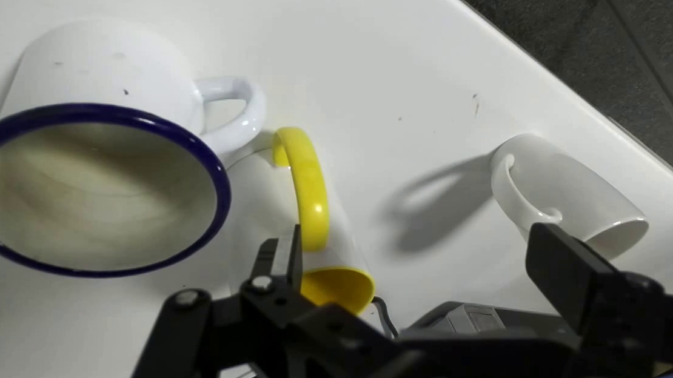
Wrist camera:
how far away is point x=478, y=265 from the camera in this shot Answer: 48.9 cm.
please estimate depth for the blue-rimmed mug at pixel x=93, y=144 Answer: 21.2 cm.
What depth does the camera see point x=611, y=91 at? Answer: 176.3 cm.
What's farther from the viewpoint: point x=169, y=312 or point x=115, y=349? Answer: Point x=115, y=349.
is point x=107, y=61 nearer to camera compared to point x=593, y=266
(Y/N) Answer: N.
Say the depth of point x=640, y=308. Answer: 10.2 cm.
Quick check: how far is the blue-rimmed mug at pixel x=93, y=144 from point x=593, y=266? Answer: 22.4 cm.
